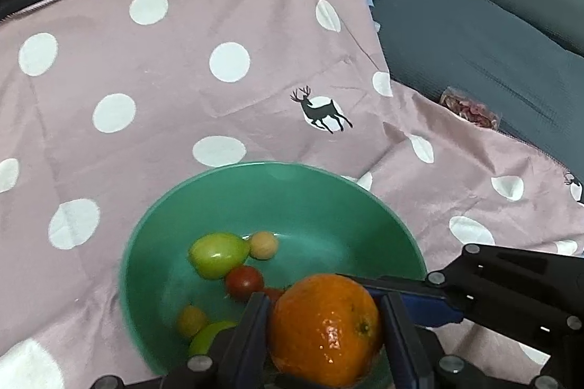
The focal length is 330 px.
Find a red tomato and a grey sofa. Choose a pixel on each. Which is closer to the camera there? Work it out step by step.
Red tomato: pixel (244, 282), depth ≈ 24.9 cm
Grey sofa: pixel (497, 50), depth ≈ 57.7 cm
Comparison: 24.9 < 57.7
Answer: red tomato
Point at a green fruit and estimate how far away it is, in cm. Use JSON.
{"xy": [218, 254], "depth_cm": 25.3}
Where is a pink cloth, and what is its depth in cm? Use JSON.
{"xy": [116, 50], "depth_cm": 37.4}
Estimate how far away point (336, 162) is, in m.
0.439
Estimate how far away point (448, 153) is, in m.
0.565
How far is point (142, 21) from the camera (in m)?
0.388
